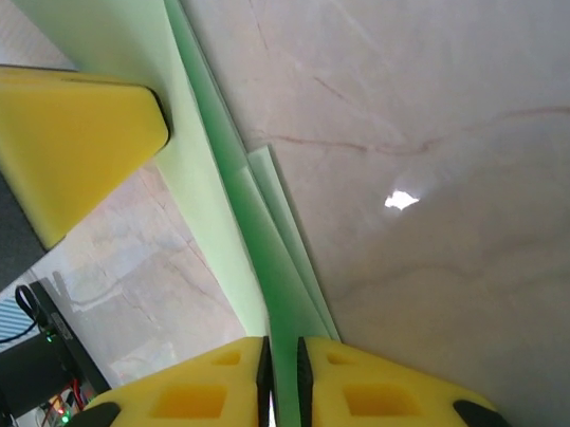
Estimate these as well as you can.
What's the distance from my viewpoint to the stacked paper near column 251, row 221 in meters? Roughly 0.091m
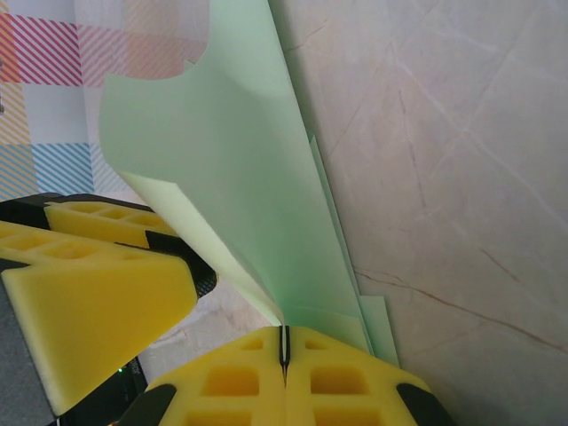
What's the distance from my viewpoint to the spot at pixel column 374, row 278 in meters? Roughly 0.076m
